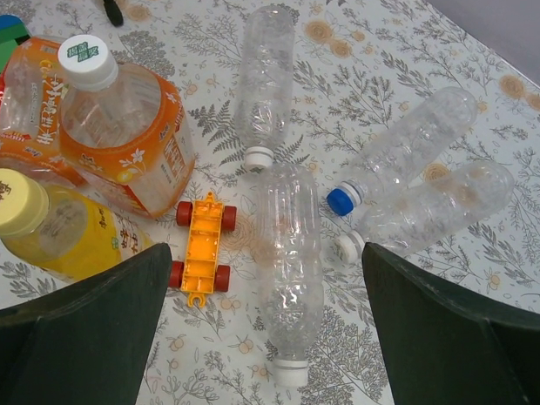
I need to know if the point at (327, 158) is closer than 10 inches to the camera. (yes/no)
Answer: no
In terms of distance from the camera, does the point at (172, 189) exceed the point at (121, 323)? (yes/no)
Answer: yes
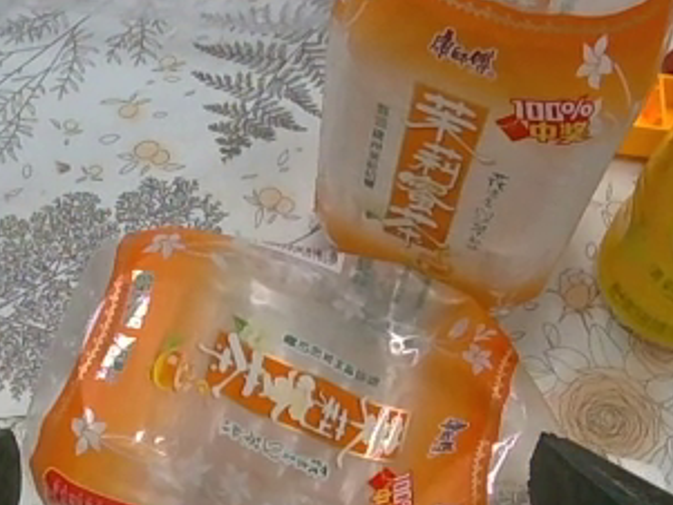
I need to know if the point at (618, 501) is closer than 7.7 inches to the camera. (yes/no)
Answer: yes
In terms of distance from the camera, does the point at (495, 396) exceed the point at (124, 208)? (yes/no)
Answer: no
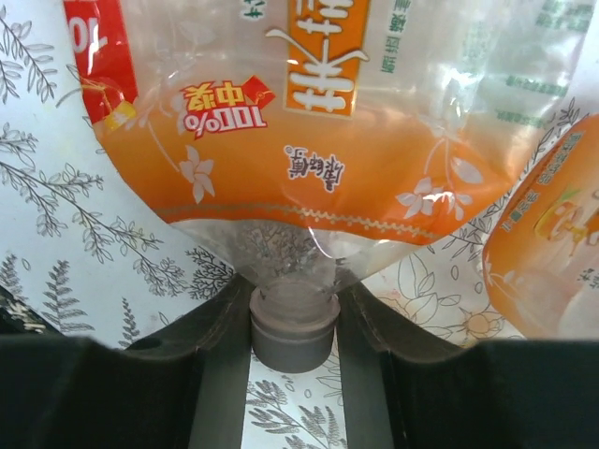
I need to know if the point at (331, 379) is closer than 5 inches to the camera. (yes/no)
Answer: no
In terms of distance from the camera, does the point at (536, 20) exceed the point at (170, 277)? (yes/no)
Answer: no
